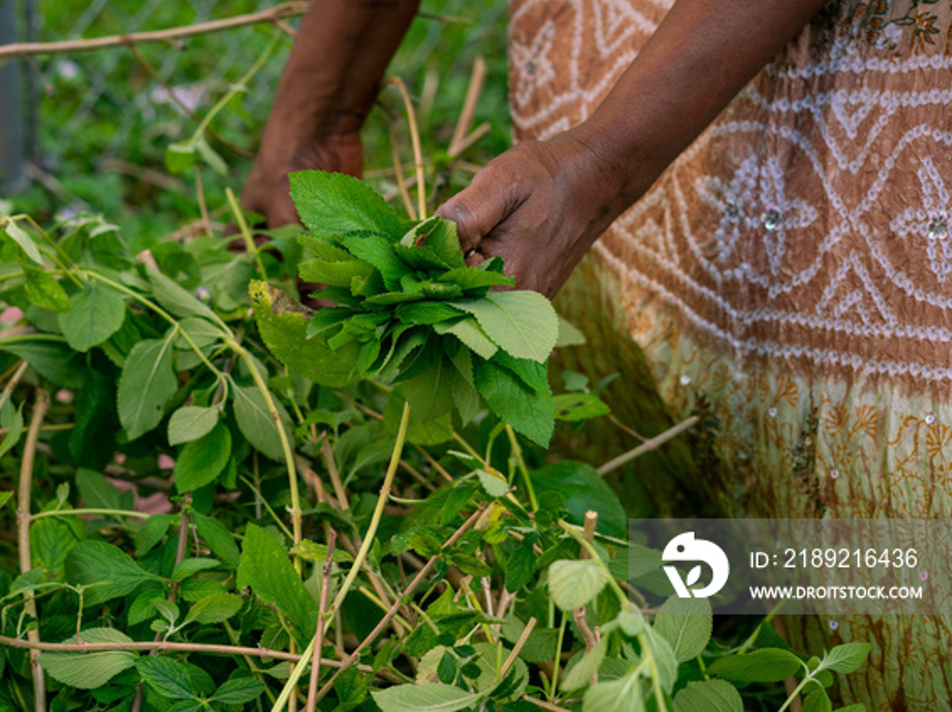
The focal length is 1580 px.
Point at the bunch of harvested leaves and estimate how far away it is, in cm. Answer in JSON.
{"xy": [411, 312], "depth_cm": 93.2}
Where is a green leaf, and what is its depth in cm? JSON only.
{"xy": [342, 206], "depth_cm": 97.1}
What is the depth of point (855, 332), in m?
1.158
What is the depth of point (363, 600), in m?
1.046
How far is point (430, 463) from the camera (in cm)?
123.0
